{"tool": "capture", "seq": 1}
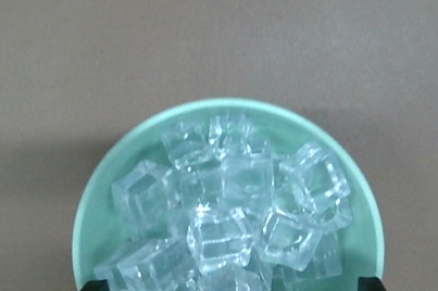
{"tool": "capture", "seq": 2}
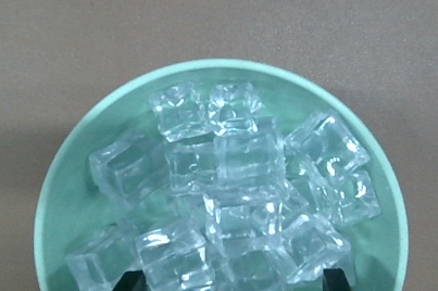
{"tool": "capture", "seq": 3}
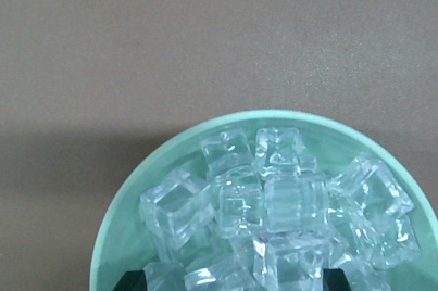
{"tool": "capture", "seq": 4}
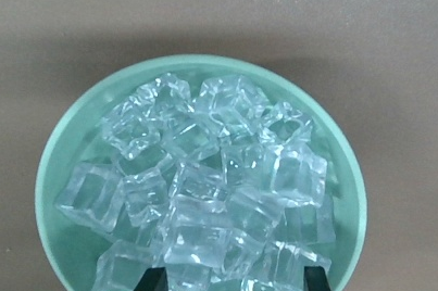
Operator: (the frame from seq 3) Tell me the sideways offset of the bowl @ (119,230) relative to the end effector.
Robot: 4.4 cm left.
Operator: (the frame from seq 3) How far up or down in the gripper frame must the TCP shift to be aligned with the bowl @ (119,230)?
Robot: 2.3 cm up.
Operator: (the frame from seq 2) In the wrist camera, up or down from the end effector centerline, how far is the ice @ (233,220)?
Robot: 2.4 cm up.
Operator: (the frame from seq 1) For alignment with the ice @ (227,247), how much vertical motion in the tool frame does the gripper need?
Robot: 0.4 cm up.
